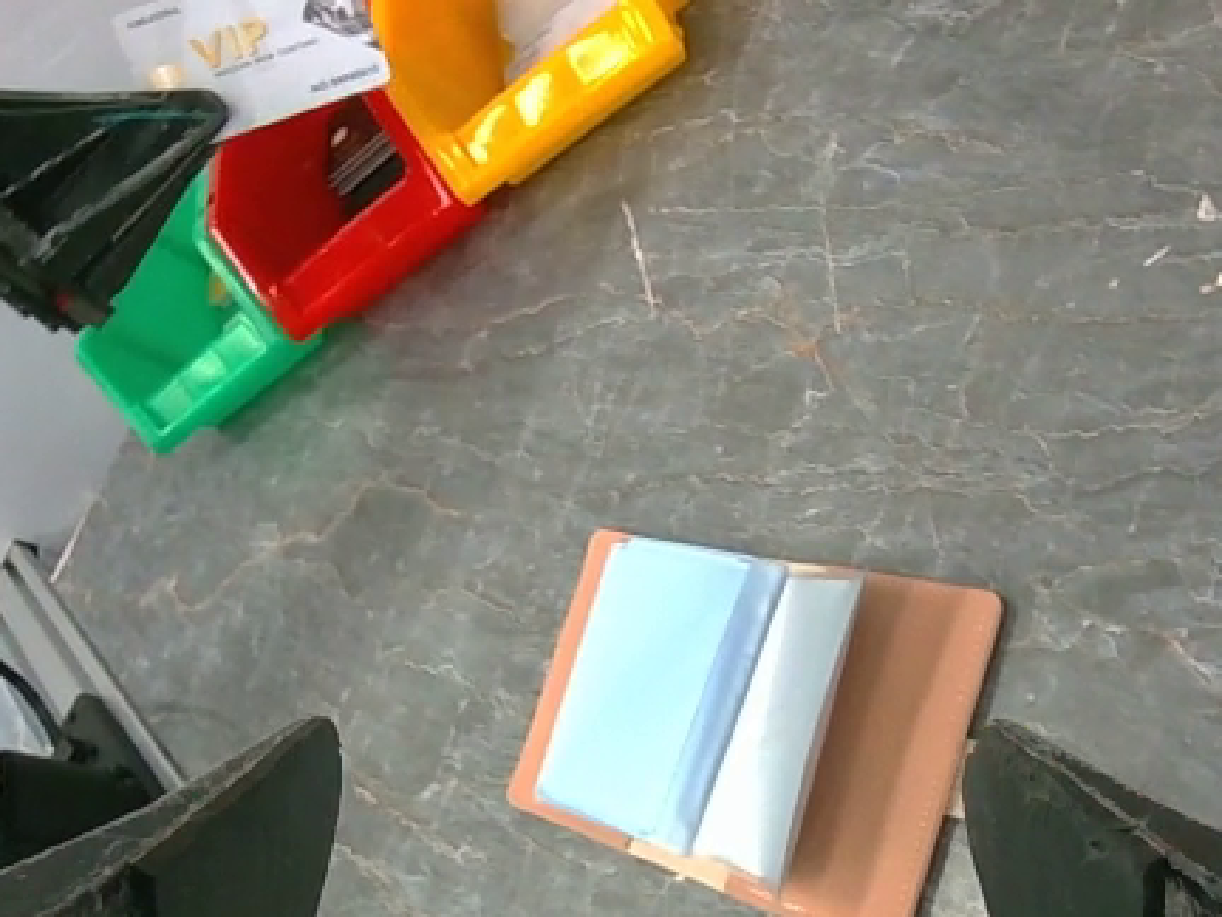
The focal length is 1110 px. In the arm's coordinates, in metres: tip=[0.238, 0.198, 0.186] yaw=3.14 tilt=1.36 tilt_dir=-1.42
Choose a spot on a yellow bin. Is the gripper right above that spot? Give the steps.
Yellow bin: pixel (487, 131)
Going straight down, the gripper lands at: (1055, 914)
Gap right in the picture ~ -0.172 m
Gap up in the picture ~ 0.338 m
Picture right, in the arm's axes = (cos(yaw), sin(yaw)) = (cos(3.14), sin(3.14)) = (-1.000, 0.002)
Picture up, in the arm's axes = (-sin(yaw), cos(yaw)) = (-0.002, -1.000)
Move = gap right * picture right + gap up * picture up = -0.172 * (-1.000, 0.002) + 0.338 * (-0.002, -1.000) = (0.171, -0.338) m
Target = tip + move = (0.238, 0.198) + (0.171, -0.338) = (0.409, -0.140) m
Length of the move = sqrt(0.171**2 + (-0.338)**2) = 0.379 m
Lined up (within 0.02 m)? 0.379 >= 0.02, so no
